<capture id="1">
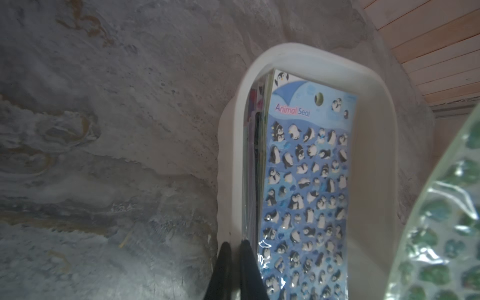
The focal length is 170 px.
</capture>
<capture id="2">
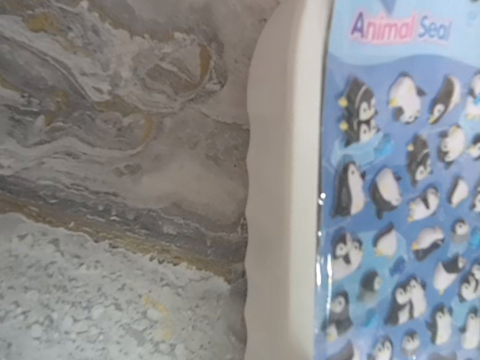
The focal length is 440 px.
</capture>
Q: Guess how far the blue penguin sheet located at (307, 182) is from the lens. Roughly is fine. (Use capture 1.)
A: Depth: 13 cm.
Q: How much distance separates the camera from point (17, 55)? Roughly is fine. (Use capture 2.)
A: Roughly 12 cm.
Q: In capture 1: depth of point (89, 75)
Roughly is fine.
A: Estimated at 10 cm.
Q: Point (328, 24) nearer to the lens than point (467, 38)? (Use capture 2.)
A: Yes.
